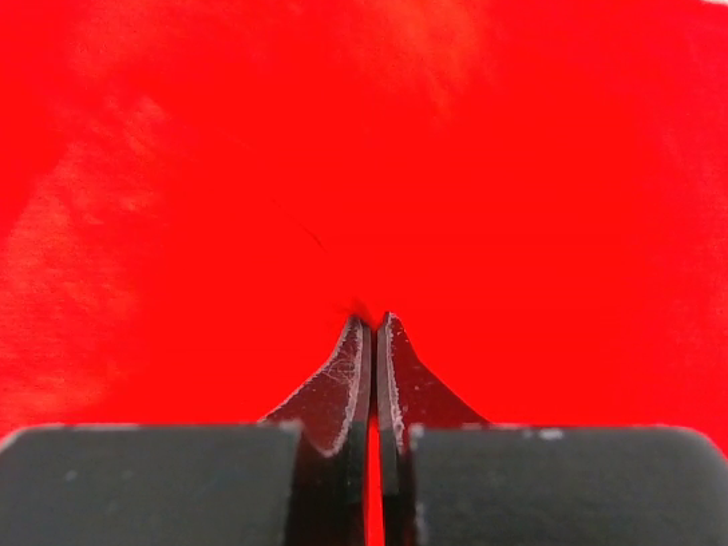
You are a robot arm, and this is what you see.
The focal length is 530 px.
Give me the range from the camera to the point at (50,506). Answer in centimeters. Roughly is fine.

3 cm

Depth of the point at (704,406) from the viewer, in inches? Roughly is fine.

8 in

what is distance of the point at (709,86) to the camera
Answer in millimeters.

212 mm

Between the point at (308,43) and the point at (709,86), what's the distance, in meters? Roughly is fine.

0.17 m

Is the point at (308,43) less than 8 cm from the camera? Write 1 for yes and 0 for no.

0

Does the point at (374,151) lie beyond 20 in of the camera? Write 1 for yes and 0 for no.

0

